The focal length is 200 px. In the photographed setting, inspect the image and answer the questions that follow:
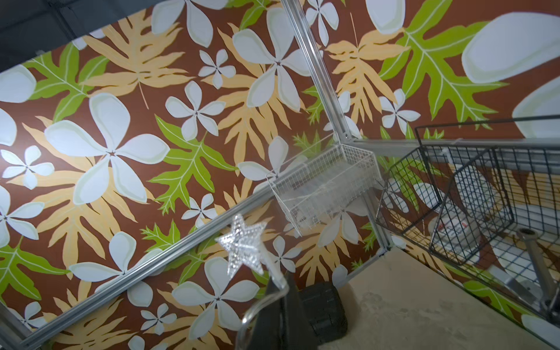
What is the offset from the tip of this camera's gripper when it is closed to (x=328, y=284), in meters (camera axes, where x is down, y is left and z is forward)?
(0.276, -0.159, 0.532)

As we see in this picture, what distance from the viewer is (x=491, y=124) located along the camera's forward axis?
0.938ft

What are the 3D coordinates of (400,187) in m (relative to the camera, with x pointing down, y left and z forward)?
(0.035, -0.338, 0.544)

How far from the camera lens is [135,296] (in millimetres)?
569

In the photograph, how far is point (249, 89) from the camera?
0.567m

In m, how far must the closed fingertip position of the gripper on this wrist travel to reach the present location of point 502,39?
0.361

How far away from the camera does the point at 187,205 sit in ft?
1.865

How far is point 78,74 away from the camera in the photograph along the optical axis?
463mm

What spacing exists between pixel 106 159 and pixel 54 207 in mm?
164

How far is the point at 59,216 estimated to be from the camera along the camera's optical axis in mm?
494

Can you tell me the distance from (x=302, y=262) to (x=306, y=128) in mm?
433

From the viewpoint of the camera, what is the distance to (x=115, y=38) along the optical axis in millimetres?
472

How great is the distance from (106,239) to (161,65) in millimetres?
455

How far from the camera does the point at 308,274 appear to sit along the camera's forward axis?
71.2cm

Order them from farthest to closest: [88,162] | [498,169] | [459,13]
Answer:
[88,162], [498,169], [459,13]

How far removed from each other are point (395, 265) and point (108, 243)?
85.8 cm

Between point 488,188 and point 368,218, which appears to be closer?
point 488,188

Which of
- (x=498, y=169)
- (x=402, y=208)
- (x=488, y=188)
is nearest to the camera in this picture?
(x=498, y=169)

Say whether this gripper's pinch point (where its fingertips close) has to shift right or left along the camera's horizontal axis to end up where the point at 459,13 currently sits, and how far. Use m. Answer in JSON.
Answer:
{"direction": "right", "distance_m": 0.235}

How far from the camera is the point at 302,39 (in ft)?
1.860

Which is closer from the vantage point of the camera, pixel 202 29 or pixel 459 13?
pixel 459 13

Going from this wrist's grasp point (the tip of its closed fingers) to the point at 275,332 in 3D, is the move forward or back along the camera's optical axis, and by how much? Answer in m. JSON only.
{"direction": "back", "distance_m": 0.032}

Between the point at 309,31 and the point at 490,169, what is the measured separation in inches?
19.92

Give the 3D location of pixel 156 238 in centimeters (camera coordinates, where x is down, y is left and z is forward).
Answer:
(17.1, 34.9, 56.0)

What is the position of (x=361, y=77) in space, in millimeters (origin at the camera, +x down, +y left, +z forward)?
(-217, -198, 471)

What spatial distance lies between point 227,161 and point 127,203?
28.3 centimetres

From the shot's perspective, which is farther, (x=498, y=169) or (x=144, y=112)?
(x=144, y=112)
